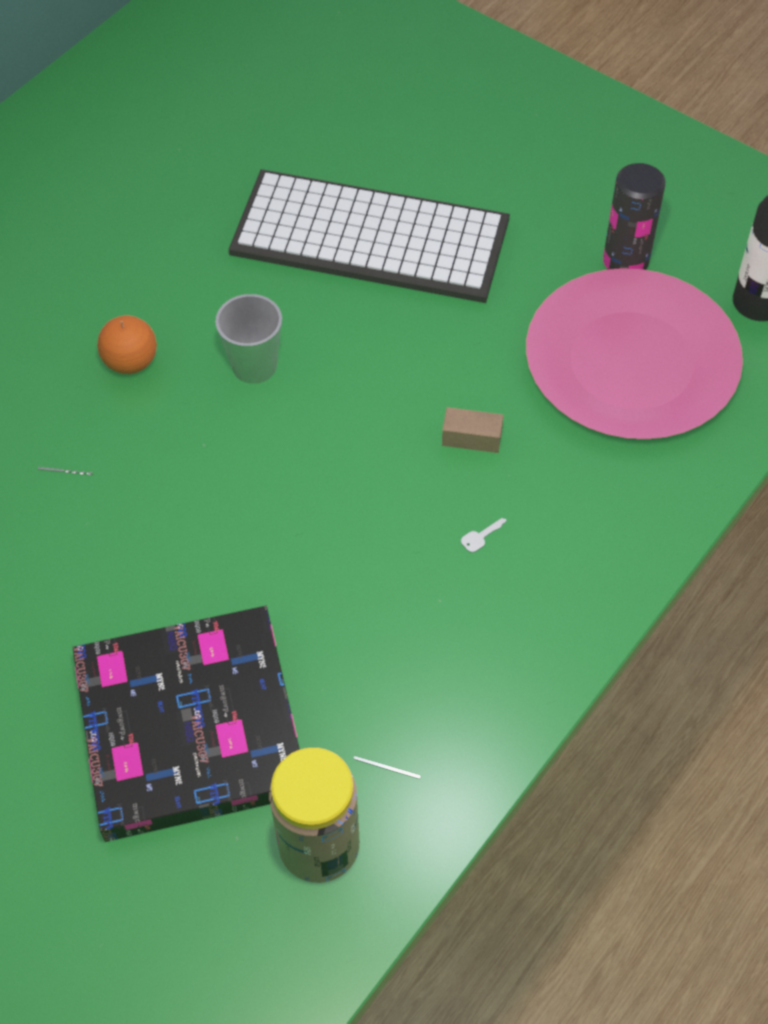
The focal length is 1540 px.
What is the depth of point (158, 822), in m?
1.388
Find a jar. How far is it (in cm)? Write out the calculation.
Pixel: (315, 815)
Edge pixels: (273, 818), (357, 812)
Apparent span = √((357 - 273)² + (818 - 812)²) = 84 px
True span ≈ 7.1 cm
Depth = focal length · true span / apparent span = 1540 · 7.1 / 84 = 130.2 cm
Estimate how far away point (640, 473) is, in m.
1.608
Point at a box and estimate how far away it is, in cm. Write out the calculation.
Pixel: (184, 721)
Edge pixels: (87, 744), (288, 701)
Apparent span = √((288 - 87)² + (744 - 701)²) = 206 px
True span ≈ 18.7 cm
Depth = focal length · true span / apparent span = 1540 · 18.7 / 206 = 139.8 cm
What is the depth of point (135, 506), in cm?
159.0
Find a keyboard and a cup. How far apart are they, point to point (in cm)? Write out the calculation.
Keyboard: pixel (371, 235), depth ≈ 176.4 cm
Cup: pixel (248, 328), depth ≈ 167.1 cm
Gap across the image ≈ 17.7 cm
Depth gap = 176.4 - 167.1 = 9.3 cm
Straight-line distance = √(gap across the image² + depth gap²) = √(17.7² + 9.3²) = 20.0 cm
